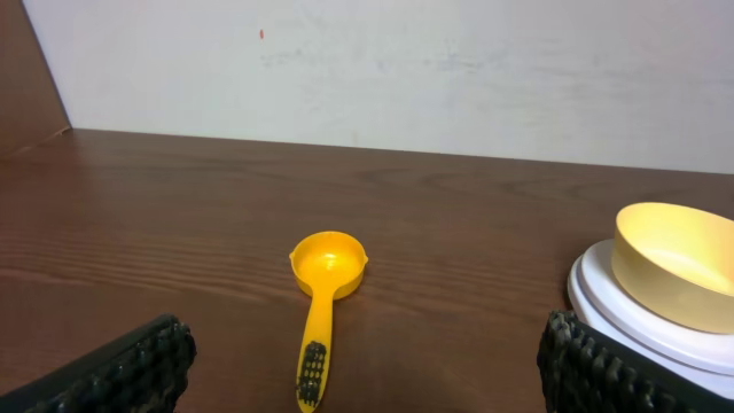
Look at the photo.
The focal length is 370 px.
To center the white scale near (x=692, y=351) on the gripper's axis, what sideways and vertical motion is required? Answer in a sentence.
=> Depth aside, aligning with the white scale near (x=692, y=351) needs a move of 219 mm right and 127 mm down.
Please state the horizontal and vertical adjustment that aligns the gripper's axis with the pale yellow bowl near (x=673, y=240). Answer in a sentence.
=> To center the pale yellow bowl near (x=673, y=240) on the tool axis, the gripper moves 266 mm right and 96 mm down.
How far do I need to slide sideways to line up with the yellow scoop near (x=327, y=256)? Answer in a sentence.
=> In the left-right direction, the yellow scoop near (x=327, y=256) is displaced from the claw by 40 mm left.
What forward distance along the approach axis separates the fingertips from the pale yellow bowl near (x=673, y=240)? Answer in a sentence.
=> The approach-axis offset between the TCP and the pale yellow bowl near (x=673, y=240) is 207 mm.
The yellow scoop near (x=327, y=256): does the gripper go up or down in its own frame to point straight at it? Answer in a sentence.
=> To aim directly at the yellow scoop near (x=327, y=256), the end effector must shift, in its own frame, down.
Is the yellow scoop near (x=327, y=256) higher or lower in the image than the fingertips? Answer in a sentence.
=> In the image, the yellow scoop near (x=327, y=256) appears higher than the fingertips.
